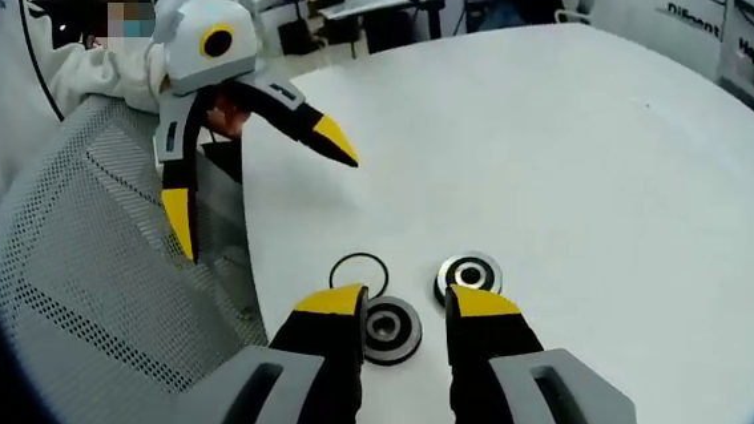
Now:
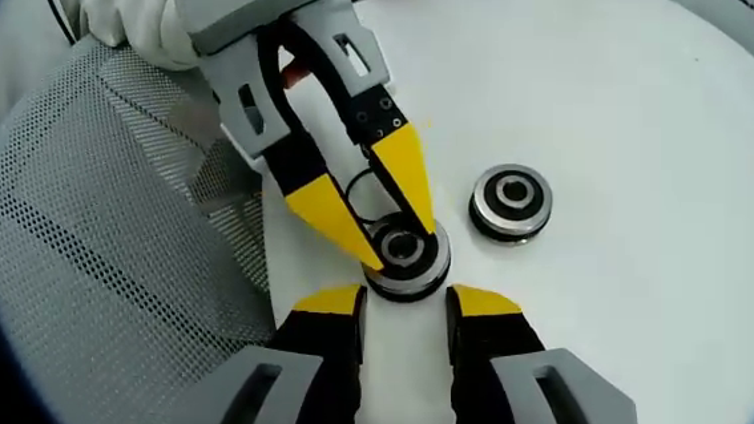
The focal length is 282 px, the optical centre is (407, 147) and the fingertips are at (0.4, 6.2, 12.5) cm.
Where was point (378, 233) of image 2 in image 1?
[364, 314]
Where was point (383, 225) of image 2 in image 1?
[368, 308]
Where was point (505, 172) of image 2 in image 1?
[463, 259]
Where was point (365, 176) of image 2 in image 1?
[347, 260]
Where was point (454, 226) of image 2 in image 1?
[422, 304]
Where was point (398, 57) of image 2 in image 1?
[360, 138]
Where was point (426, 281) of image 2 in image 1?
[404, 351]
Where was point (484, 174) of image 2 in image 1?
[445, 262]
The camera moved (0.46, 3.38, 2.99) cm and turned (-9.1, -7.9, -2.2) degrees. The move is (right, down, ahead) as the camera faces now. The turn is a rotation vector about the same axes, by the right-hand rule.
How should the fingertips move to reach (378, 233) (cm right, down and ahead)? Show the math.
In image 1: (364, 314)
Lens distortion: too large to triangulate
Depth by eye: about 13.1 cm
Right of the camera = (x - centre x) * depth / focal length = (378 - 407) * 13.1 / 282 = -1.3 cm
Down from the camera = (y - centre y) * depth / focal length = (233 - 147) * 13.1 / 282 = 4.0 cm
Offset = (right, down, depth) - fingertips = (-1.3, 4.0, 13.1) - (0.4, 6.2, 12.5) = (-1.7, -2.2, 0.6) cm
Is that point where the fingertips would close? no
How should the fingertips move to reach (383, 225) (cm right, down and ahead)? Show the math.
In image 1: (368, 308)
Lens distortion: too large to triangulate
Depth by eye: about 13.4 cm
Right of the camera = (x - centre x) * depth / focal length = (383 - 407) * 13.4 / 282 = -1.1 cm
Down from the camera = (y - centre y) * depth / focal length = (225 - 147) * 13.4 / 282 = 3.7 cm
Offset = (right, down, depth) - fingertips = (-1.1, 3.7, 13.4) - (0.4, 6.2, 12.5) = (-1.5, -2.5, 0.9) cm
Is that point where the fingertips would close? no
